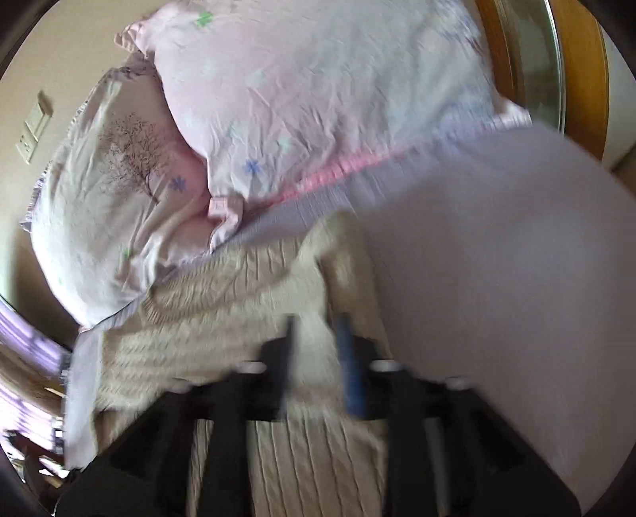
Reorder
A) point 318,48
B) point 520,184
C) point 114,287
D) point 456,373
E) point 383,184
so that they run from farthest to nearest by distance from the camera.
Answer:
point 114,287, point 383,184, point 520,184, point 318,48, point 456,373

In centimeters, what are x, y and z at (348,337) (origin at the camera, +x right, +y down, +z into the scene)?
(1.3, 3.2, 9.8)

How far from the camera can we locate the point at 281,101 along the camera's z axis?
19.2cm

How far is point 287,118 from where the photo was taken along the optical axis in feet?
0.67

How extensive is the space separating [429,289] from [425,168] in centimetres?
15.5

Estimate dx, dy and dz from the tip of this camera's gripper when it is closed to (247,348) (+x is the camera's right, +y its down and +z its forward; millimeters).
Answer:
(-63, 42, 72)

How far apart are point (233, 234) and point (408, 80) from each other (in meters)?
0.27

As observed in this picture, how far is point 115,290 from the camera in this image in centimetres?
30.7

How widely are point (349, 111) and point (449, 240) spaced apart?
0.15m

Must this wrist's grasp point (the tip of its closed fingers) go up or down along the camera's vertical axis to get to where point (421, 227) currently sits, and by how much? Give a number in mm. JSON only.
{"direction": "up", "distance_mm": 66}

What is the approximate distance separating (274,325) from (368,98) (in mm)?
225

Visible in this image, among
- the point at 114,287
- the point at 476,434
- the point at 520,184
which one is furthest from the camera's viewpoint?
the point at 114,287

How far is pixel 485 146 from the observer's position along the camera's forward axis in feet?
0.75

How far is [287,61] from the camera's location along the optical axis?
0.16 meters

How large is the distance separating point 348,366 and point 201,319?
212mm

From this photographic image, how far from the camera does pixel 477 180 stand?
0.21 metres

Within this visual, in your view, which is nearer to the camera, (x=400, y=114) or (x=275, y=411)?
(x=275, y=411)

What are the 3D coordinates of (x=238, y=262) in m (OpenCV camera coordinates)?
(-0.089, 0.003, 0.267)

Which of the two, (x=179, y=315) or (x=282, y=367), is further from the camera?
(x=179, y=315)

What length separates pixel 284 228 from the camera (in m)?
0.28

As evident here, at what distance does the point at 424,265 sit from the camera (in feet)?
0.61

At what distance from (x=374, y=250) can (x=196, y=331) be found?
0.20 metres

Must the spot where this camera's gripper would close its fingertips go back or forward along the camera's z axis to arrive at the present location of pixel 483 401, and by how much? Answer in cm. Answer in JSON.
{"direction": "back", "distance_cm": 7.6}

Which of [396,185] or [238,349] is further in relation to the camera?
[396,185]

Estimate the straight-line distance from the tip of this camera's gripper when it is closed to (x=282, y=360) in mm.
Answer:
47

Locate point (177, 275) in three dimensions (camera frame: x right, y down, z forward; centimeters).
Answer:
(-20.8, 2.3, 32.2)

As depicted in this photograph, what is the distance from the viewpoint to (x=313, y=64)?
0.546 ft
